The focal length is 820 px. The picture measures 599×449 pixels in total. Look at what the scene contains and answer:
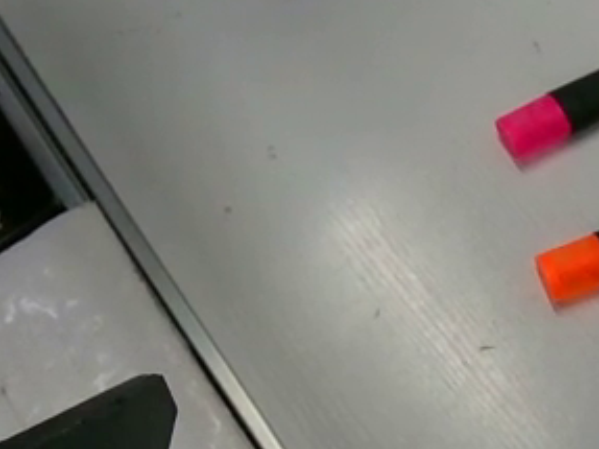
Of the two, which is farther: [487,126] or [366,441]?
[487,126]

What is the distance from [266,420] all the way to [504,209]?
16.2 cm

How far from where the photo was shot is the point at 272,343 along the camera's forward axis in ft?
1.39

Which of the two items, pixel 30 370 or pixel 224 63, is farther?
pixel 224 63

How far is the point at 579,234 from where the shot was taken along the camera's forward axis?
404 mm

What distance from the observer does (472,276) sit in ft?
1.34

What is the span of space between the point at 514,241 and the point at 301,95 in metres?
0.15

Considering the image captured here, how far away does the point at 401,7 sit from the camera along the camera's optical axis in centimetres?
48.9

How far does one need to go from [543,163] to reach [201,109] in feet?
0.65

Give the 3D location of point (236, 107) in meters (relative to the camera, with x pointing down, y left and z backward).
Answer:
(-0.066, 0.034, -0.487)

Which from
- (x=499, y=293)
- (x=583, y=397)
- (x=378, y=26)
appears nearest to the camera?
(x=583, y=397)

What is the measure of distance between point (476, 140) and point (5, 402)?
0.922 ft

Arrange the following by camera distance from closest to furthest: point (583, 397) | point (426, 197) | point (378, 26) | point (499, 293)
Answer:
point (583, 397) → point (499, 293) → point (426, 197) → point (378, 26)

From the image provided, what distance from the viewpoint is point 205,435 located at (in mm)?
406

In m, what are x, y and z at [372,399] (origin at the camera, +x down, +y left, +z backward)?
(0.086, -0.036, -0.396)

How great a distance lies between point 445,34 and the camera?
47.4cm

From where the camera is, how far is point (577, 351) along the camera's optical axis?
14.97 inches

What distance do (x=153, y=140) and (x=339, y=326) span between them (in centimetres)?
16.0

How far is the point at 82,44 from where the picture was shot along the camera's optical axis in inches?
21.01

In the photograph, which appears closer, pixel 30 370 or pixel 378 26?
pixel 30 370

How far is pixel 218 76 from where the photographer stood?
49.9 cm

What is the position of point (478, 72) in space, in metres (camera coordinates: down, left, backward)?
(-0.085, -0.101, -0.458)

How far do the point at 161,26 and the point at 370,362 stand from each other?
25.1 cm
